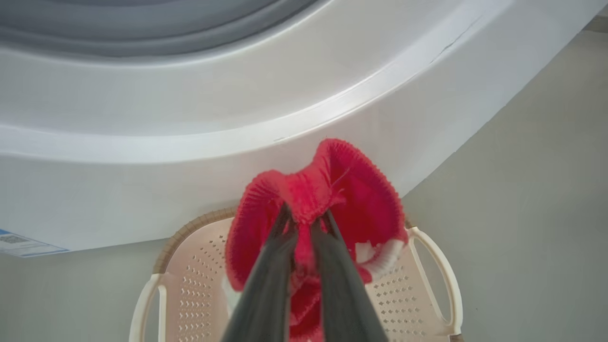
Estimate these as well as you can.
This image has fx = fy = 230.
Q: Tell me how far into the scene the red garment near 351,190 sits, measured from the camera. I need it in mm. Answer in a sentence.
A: The depth of the red garment near 351,190 is 117mm.
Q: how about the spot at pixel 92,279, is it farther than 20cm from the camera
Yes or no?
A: yes
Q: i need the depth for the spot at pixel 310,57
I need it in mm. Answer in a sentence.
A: The spot at pixel 310,57 lies at roughly 152mm from the camera.
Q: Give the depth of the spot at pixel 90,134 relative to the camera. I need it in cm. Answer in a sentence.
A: The spot at pixel 90,134 sits 16cm from the camera.
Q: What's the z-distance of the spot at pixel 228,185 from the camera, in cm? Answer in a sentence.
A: The spot at pixel 228,185 has a depth from the camera of 23cm.
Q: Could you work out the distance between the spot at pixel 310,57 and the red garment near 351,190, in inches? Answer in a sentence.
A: distance from the spot at pixel 310,57 to the red garment near 351,190 is roughly 4in
